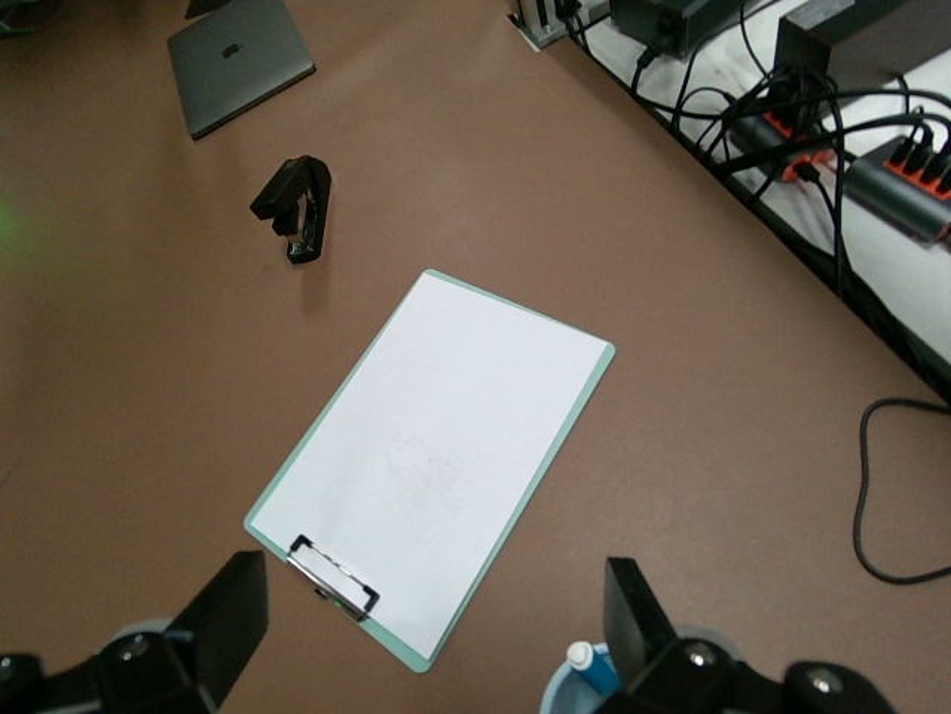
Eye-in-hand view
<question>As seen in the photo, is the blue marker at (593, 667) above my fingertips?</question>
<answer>No.</answer>
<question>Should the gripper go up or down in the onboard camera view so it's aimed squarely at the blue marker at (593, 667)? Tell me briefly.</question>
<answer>Should be down.</answer>
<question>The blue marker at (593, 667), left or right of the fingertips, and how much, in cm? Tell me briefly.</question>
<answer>I'd say 7.3 centimetres right.</answer>
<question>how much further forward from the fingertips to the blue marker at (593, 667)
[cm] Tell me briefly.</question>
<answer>12.7 centimetres.</answer>
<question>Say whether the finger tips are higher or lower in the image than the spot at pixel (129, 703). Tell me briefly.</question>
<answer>In the image, the finger tips appear higher than the spot at pixel (129, 703).</answer>
